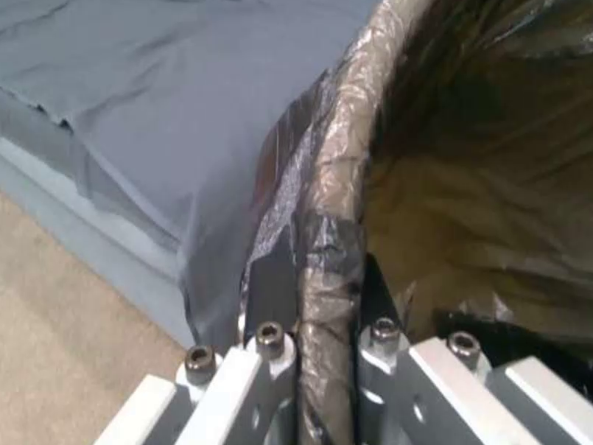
**Guess how far point [62, 39] is from the lens.**
643 millimetres.

**Guess how far point [71, 200] is from the lens.**
525 millimetres.

**Guess how far point [179, 51] is from the lens.**
585 millimetres.

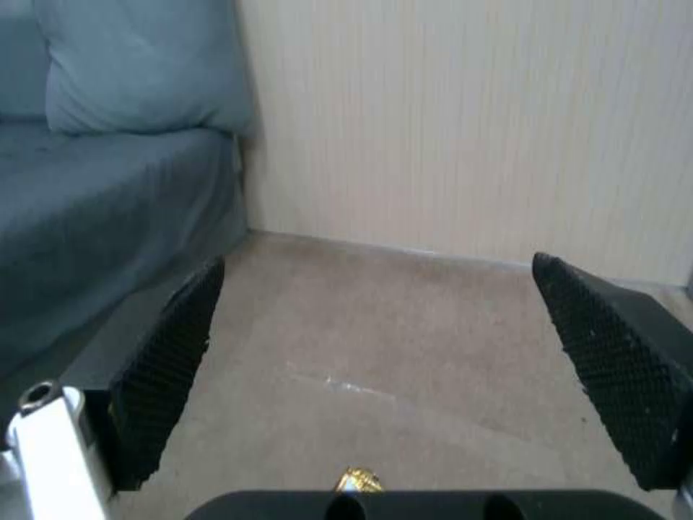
**Guess how far point [187, 130] is from the lens.**
966 millimetres.

**Guess how far point [430, 65] is from the lens.**
846 millimetres.

**Guess how far point [84, 139] is from the lens.**
972 millimetres.

